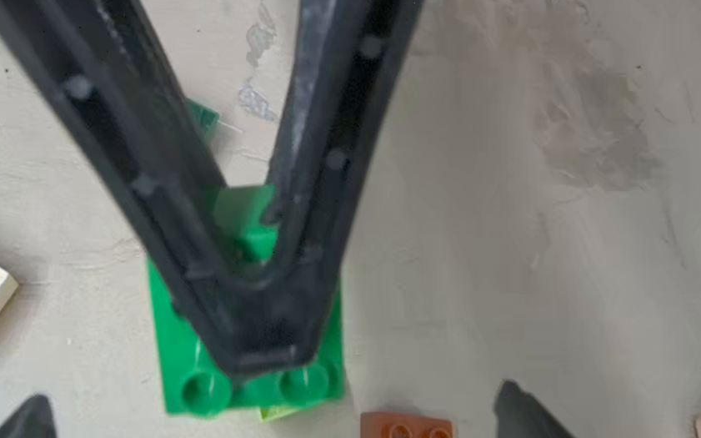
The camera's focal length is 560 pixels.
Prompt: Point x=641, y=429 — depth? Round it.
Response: About 30 cm.

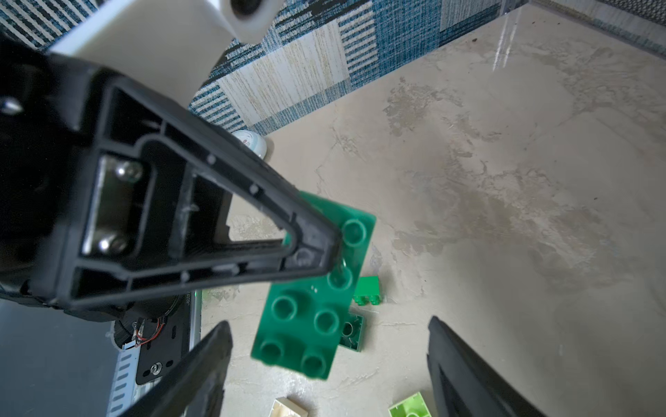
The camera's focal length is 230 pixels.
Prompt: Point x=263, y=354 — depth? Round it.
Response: About 9 cm.

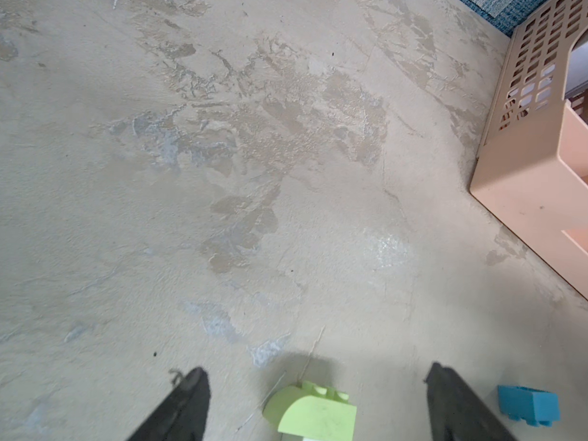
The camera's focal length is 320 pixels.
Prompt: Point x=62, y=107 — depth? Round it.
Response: About 21 cm.

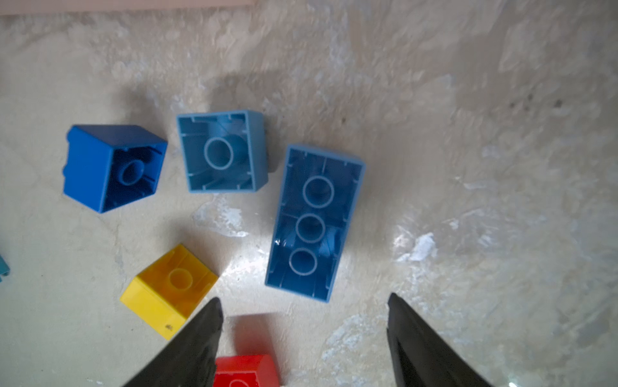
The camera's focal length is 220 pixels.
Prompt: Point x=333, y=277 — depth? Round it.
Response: About 10 cm.

